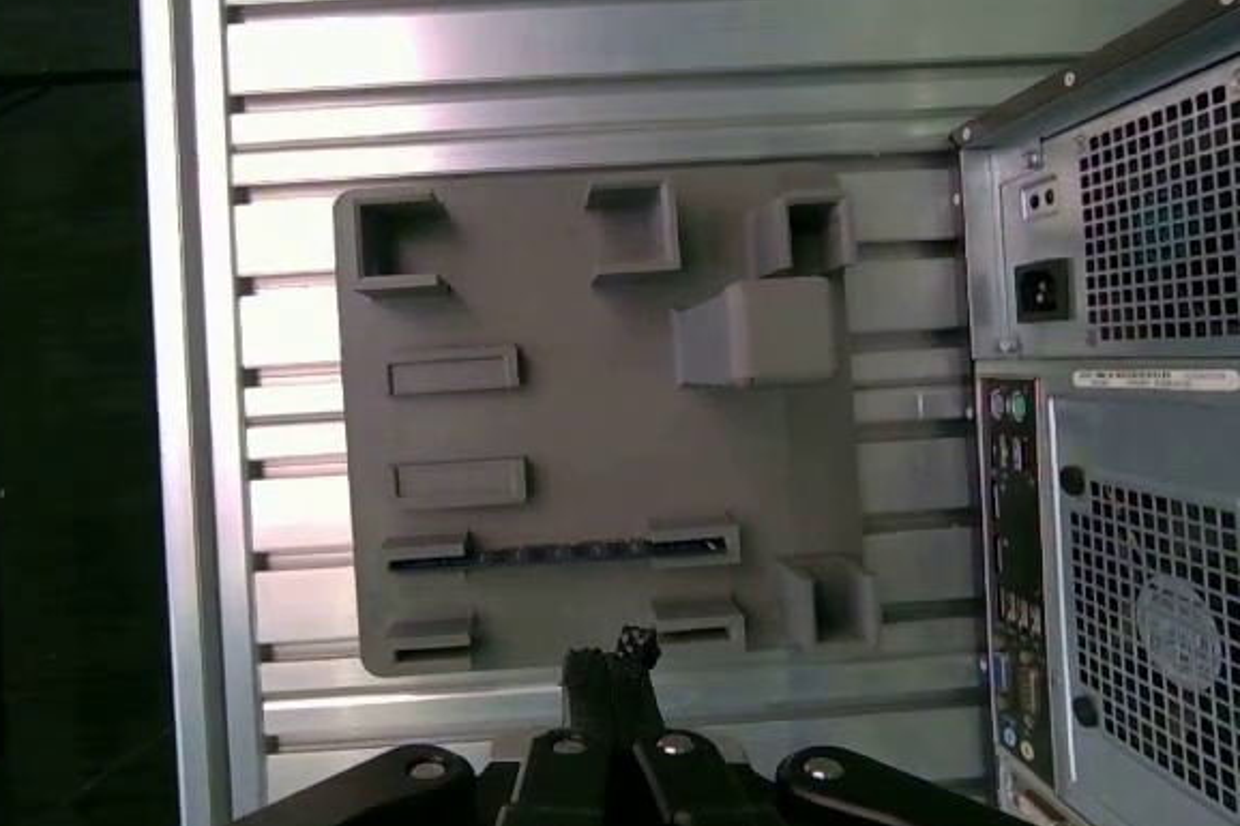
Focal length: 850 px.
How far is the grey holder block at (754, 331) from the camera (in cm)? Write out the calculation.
Physical size ~ 2.7 cm
Edges: (751, 282), (758, 385)
Size in the image = sqrt((758 - 751)**2 + (385 - 282)**2) = 103 px
Depth = focal length * physical size / size in the image = 850 * 2.7 / 103 = 22.3 cm
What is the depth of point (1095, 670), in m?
0.293
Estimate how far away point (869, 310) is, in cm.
37.2
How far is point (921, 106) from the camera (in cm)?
37.3
